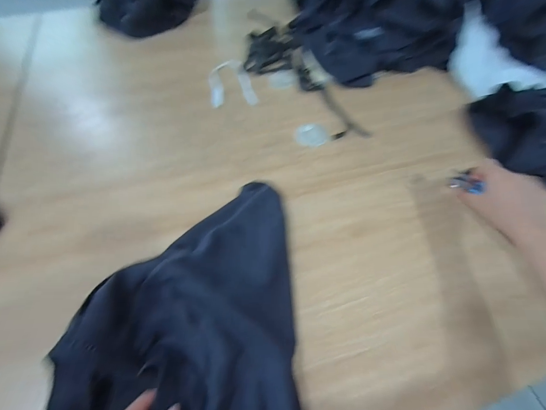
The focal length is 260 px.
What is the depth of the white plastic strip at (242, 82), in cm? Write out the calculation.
Endpoints: (210, 99), (258, 99)
Physical size ≈ 11.5 cm
Size in pixels = 258 − 210 = 48 px
Distance = focal length × physical size / size in pixels = 260 × 11.5 / 48 = 62.3 cm
